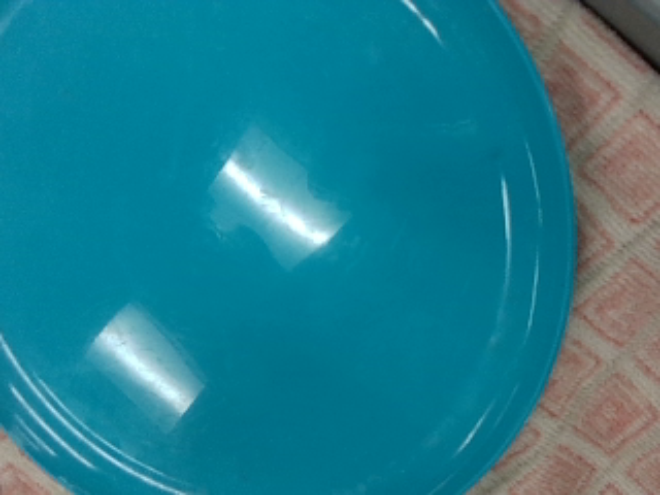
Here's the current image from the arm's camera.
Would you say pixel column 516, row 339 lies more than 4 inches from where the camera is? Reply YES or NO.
YES
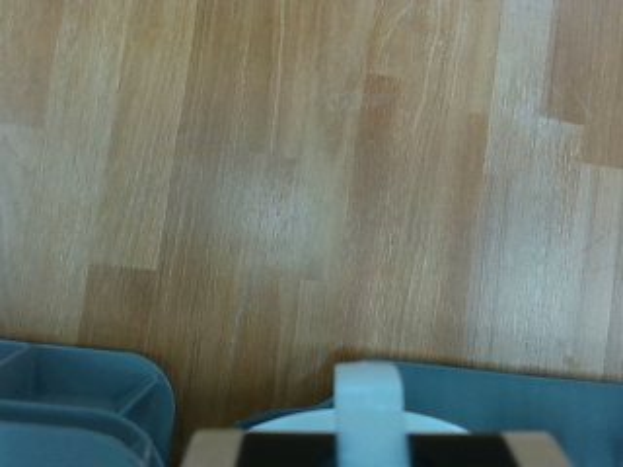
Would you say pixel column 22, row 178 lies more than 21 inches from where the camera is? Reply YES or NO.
NO
